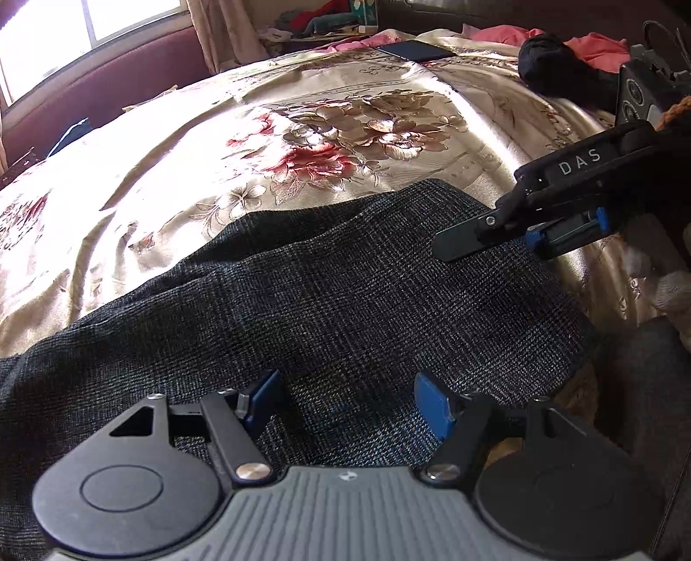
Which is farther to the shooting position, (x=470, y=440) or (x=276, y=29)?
(x=276, y=29)

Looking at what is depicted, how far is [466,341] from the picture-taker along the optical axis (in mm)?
155

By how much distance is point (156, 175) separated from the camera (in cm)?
36.6

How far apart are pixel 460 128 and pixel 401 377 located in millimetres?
340

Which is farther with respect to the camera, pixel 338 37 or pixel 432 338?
pixel 338 37

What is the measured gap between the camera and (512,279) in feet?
0.557

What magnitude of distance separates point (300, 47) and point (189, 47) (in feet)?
2.343

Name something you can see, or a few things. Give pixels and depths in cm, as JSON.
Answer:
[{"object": "dark checked pants", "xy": [328, 303], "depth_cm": 17.3}, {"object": "dark flat phone", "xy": [414, 50], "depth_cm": 80.4}, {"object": "shiny floral bedspread", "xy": [301, 142], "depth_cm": 35.0}]

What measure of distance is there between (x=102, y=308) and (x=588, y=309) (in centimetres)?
35.6

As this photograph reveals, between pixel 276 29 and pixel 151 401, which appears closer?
pixel 151 401

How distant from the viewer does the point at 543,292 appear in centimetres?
16.1

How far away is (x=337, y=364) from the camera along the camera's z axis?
0.498 feet

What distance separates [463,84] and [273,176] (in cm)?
42.7

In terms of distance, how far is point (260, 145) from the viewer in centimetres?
36.0

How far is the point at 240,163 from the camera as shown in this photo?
13.19 inches

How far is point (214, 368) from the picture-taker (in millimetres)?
151

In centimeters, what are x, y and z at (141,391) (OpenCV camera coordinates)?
(-10.8, 5.7, 13.9)

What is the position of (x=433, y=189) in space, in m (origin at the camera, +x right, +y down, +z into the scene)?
(0.066, -0.069, 0.233)
